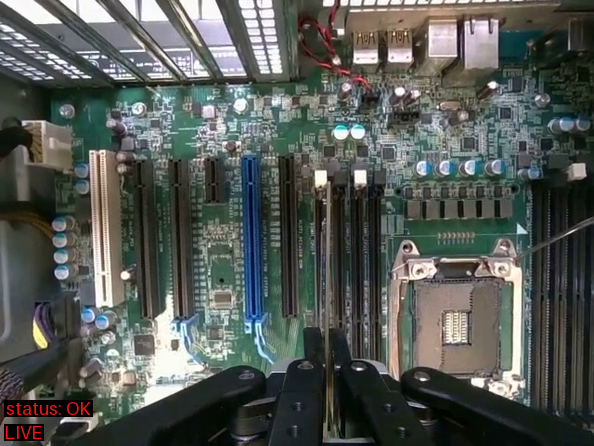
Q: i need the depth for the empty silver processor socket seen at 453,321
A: 20.9 centimetres
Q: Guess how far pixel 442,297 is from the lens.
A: 20.7 centimetres
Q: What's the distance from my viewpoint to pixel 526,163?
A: 20.3 centimetres
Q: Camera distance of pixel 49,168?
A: 20.4 centimetres
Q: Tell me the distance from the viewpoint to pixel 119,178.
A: 20.6 centimetres
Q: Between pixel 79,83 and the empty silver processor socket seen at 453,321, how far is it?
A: 24.9 centimetres
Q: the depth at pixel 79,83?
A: 19.9 centimetres
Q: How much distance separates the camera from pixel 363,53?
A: 18.8 centimetres
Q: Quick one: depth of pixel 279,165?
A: 19.8 centimetres
